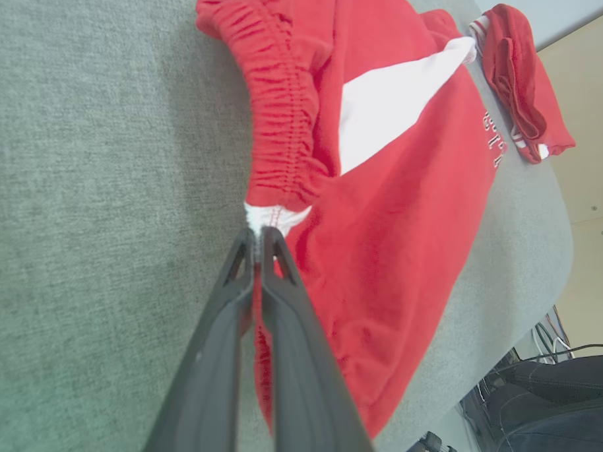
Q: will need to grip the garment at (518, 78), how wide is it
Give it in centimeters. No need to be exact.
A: 5
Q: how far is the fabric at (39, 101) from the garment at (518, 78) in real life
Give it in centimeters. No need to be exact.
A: 43
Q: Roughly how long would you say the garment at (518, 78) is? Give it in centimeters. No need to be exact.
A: 18
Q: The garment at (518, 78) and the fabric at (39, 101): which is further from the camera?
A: garment
